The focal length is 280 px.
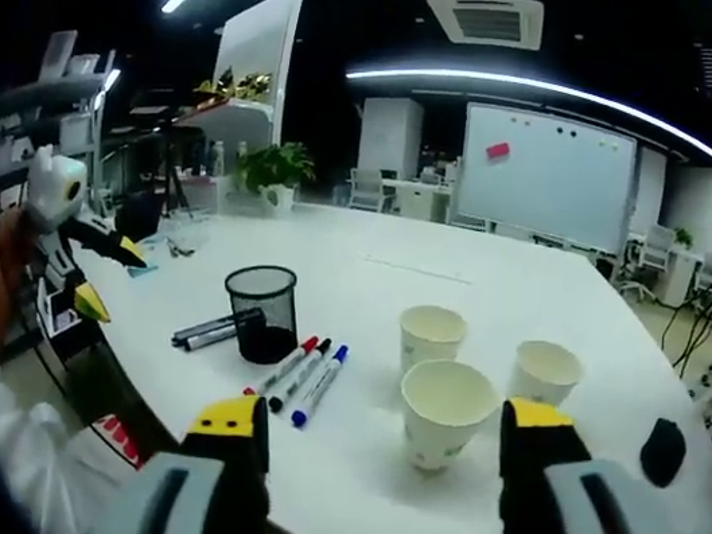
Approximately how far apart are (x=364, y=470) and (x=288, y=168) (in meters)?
1.096

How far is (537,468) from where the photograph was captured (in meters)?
0.052

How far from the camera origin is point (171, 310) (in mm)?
419

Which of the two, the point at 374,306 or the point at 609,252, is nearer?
the point at 374,306

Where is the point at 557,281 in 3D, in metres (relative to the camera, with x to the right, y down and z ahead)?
(0.548, 0.041, 0.633)

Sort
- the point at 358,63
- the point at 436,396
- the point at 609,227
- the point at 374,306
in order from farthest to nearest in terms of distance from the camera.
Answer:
the point at 358,63 > the point at 609,227 > the point at 374,306 > the point at 436,396

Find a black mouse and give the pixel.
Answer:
[661,449]

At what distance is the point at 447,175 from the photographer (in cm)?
535.9

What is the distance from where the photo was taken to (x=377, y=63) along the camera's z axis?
11.085 feet

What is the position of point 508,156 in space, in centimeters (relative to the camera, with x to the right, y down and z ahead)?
(71.6, -53.7, 114.7)

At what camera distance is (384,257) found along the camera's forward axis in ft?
2.427

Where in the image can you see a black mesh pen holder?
(265, 314)

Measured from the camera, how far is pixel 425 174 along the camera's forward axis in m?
5.564

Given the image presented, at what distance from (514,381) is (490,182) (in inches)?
49.17

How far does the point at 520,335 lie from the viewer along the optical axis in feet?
1.305

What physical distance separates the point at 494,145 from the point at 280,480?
144.7cm

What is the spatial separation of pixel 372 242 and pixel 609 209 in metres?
1.153

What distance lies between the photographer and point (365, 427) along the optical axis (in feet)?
0.807

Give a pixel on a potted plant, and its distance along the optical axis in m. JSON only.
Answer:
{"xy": [275, 166], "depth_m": 1.057}

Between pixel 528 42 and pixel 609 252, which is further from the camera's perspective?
pixel 528 42

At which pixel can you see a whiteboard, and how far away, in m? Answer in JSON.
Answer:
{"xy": [547, 175], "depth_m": 1.066}
